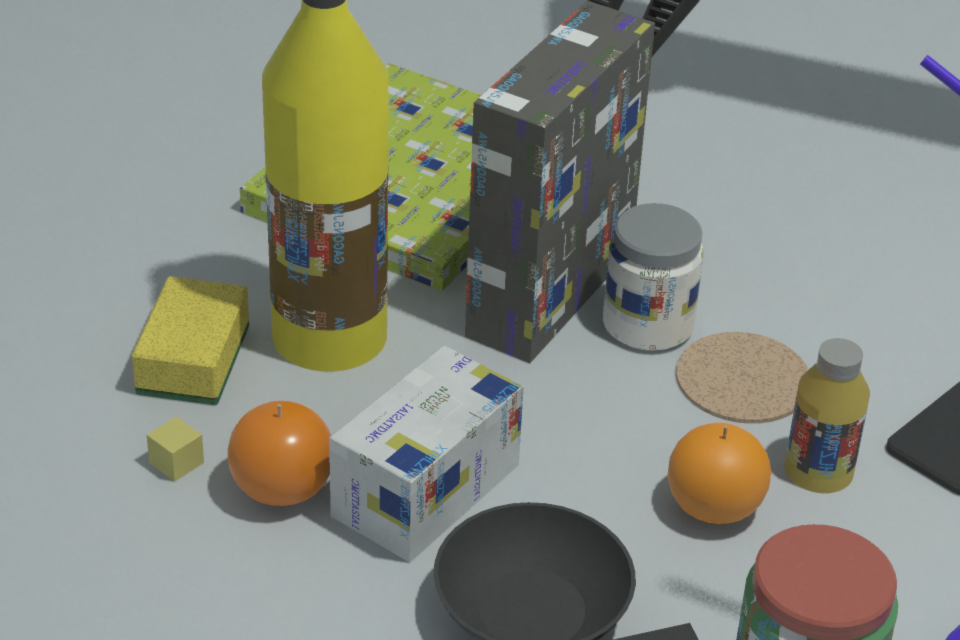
### Estimate the camera's range to the jar at 819,588. Answer in feet.
3.9 feet.

### Is the spot at pixel 402,261 less than 3 feet away from where the picture was taken? (Y/N)
N.

### Please tell me the depth of the box at 554,176 as seen from the camera. Answer in feet.
4.8 feet.

### Please estimate how far the cube at 175,448 lies from the coaster at 741,377. Answer in feet.
1.4 feet.

### how far away is the box at 554,176 from the spot at pixel 704,131
Answer in feet.
1.2 feet.

### Give me the depth of the cube at 175,448. Answer in feet.
4.7 feet.

